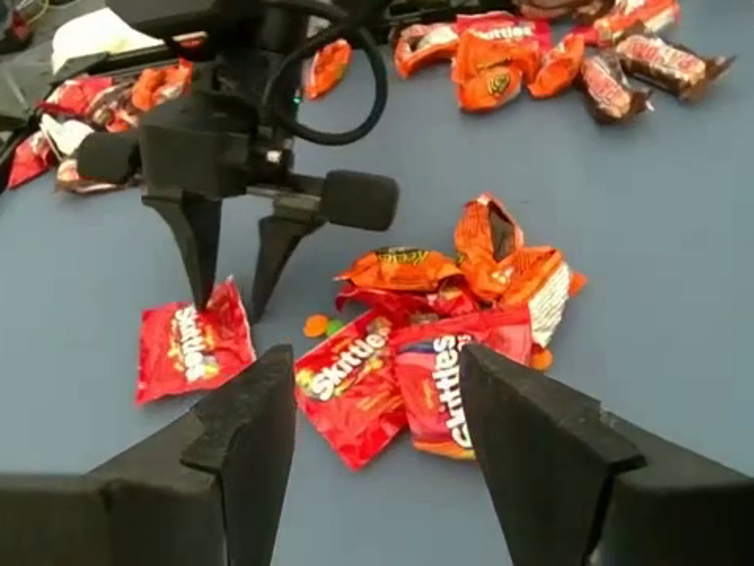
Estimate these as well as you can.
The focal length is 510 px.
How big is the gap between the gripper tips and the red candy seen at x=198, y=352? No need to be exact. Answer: 22 centimeters
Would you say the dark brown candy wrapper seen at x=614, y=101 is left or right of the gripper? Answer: Right
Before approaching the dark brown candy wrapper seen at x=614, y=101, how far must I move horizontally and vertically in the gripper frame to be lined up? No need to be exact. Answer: 19 centimeters to the right, 6 centimeters up
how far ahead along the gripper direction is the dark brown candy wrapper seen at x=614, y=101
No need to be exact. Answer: 29 centimeters
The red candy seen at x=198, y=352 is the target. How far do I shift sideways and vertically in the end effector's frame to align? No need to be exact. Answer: 9 centimeters to the left, 9 centimeters down
